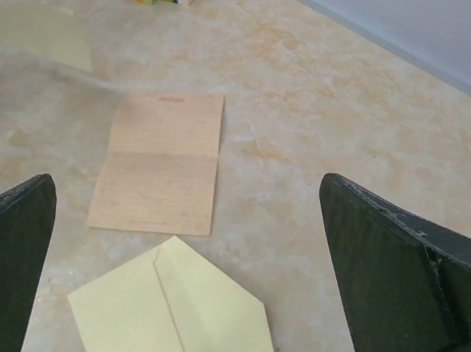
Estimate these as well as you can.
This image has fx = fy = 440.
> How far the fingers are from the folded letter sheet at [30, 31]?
0.427 meters.
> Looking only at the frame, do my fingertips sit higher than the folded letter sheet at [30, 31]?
No.
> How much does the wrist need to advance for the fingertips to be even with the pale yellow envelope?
0.057 meters.
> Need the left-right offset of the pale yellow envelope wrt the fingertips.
Left by 0.020 meters.
